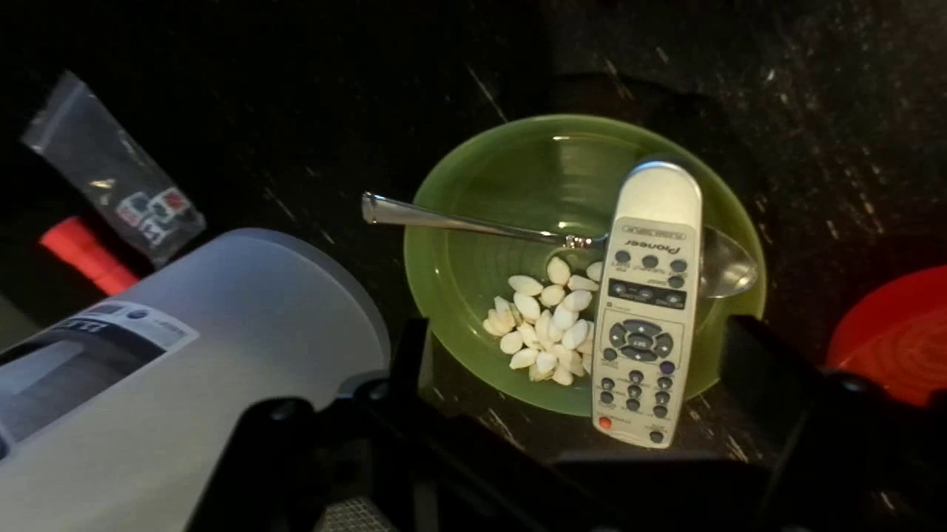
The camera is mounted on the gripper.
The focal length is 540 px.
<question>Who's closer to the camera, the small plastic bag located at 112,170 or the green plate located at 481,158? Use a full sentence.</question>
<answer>Weighing the small plastic bag located at 112,170 against the green plate located at 481,158 for camera distance, the nearer is the green plate.</answer>
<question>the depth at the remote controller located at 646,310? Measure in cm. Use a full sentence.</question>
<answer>From the lens, the remote controller located at 646,310 is about 22.3 centimetres away.</answer>
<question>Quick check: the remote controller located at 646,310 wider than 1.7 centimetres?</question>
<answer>yep</answer>
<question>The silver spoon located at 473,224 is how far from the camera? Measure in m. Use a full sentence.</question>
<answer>The silver spoon located at 473,224 lies at roughly 0.278 metres from the camera.</answer>
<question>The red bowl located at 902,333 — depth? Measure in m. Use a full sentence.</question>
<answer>The red bowl located at 902,333 lies at roughly 0.242 metres from the camera.</answer>
